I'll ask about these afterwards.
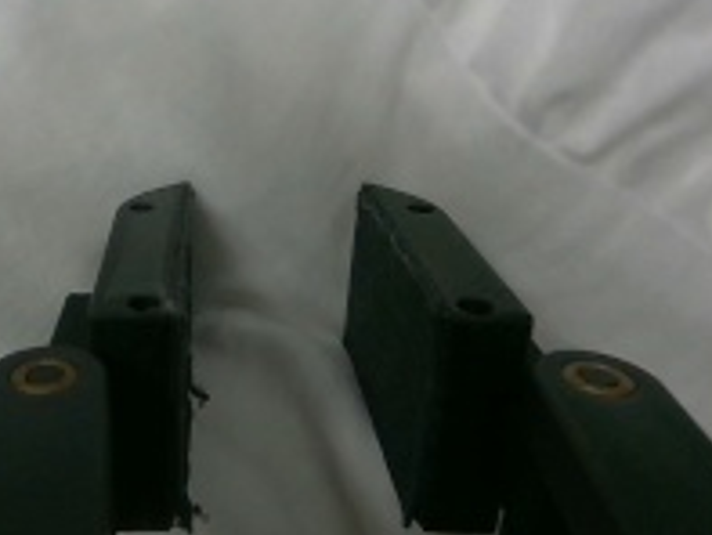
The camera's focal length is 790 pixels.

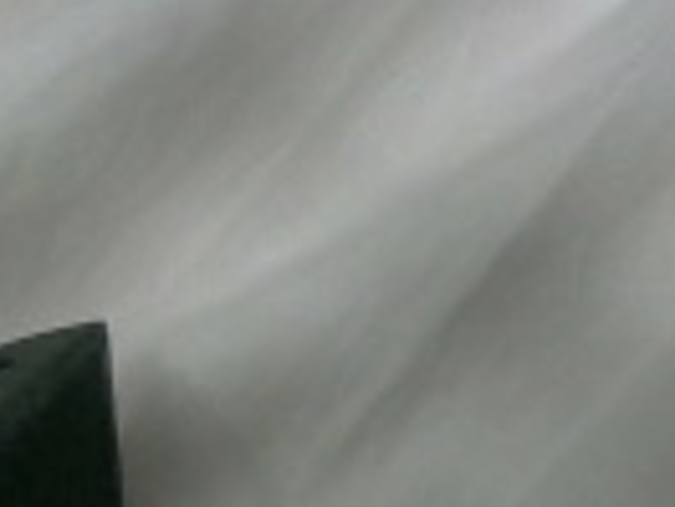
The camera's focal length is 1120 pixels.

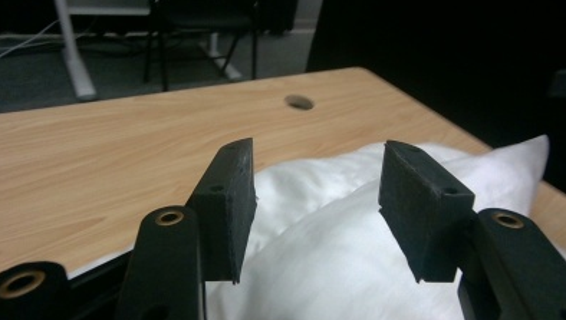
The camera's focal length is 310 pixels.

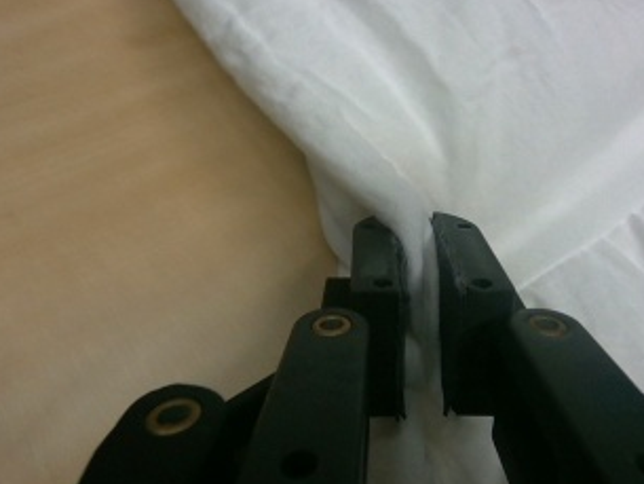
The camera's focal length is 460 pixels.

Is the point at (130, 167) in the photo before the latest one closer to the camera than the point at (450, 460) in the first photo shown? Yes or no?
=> No
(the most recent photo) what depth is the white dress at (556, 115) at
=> Roughly 14.1cm
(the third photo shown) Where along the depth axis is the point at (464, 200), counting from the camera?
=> Roughly 7.0cm
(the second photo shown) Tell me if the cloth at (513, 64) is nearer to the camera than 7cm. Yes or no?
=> No
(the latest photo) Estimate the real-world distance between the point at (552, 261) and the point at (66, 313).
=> Roughly 12.3cm
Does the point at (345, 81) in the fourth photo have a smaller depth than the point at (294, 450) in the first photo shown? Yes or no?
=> No
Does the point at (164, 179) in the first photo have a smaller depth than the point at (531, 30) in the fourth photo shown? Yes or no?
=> Yes
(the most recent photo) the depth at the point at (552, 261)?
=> Roughly 11.3cm
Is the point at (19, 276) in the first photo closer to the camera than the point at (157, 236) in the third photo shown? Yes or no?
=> No
